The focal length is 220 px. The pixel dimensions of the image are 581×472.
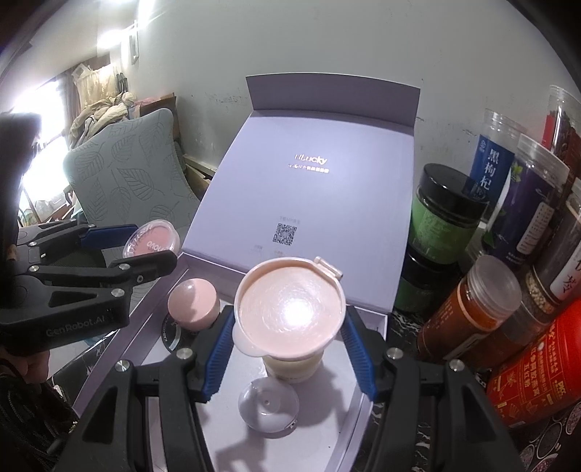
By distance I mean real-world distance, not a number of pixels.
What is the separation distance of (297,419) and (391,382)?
14.3 cm

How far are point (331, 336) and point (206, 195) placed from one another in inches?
8.56

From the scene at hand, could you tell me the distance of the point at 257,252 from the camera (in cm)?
21.1

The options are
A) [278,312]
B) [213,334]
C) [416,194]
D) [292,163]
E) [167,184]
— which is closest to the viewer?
[213,334]

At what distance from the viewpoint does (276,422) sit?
0.134 metres

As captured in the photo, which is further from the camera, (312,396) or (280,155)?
(280,155)

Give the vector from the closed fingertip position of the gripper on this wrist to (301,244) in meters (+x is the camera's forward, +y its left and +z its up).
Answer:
(0.074, -0.010, 0.042)

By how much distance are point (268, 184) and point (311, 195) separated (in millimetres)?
49

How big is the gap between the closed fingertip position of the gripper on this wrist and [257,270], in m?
0.032

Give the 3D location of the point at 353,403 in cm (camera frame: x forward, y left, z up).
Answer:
(15.6, -5.7, -13.3)

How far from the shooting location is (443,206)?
149 mm

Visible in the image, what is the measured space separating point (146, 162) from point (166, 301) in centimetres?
64.9

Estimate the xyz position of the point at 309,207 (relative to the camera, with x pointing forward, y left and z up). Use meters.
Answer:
(0.212, -0.020, 0.042)

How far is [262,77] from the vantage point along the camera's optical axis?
0.230 meters

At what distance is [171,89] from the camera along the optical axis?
724 millimetres

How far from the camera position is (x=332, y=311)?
0.367 ft

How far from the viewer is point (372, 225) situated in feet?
0.637

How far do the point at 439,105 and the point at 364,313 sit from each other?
11.06 inches

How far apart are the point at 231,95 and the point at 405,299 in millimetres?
619

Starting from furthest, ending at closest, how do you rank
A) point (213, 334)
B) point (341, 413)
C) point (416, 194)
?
point (416, 194) → point (341, 413) → point (213, 334)

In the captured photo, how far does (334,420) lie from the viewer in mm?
156

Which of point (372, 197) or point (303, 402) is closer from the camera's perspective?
point (303, 402)

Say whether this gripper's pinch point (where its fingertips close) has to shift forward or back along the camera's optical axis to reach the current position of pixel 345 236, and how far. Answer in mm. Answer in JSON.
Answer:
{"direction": "forward", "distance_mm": 68}

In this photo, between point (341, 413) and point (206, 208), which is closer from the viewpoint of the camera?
point (341, 413)

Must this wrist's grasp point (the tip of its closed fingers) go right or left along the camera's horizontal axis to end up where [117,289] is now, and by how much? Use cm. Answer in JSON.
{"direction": "left", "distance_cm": 8.4}

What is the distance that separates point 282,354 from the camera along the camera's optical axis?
97 millimetres

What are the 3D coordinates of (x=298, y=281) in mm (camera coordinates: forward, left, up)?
(126, -5, -17)
